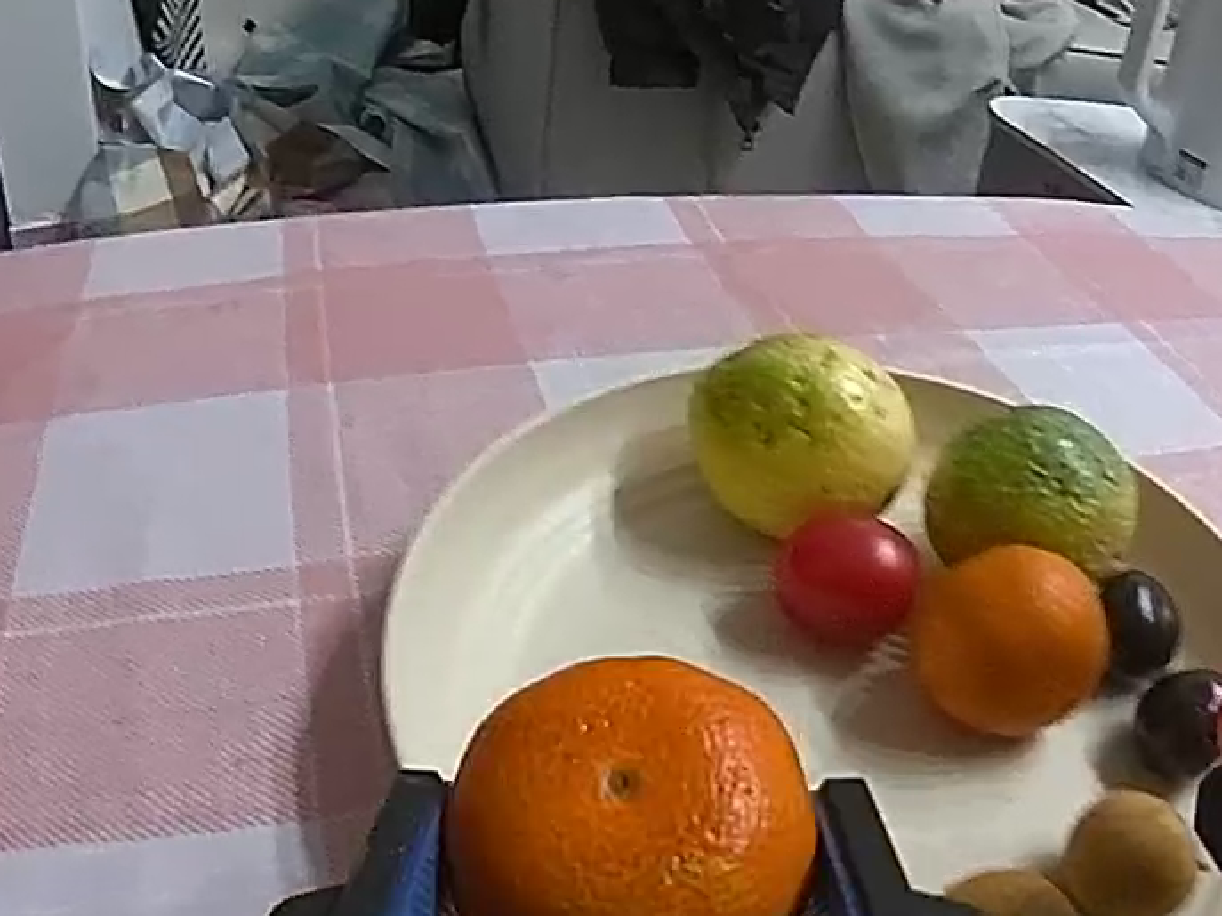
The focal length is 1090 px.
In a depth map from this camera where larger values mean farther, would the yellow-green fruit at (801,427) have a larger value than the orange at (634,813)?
Yes
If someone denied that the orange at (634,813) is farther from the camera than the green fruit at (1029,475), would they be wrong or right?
Right
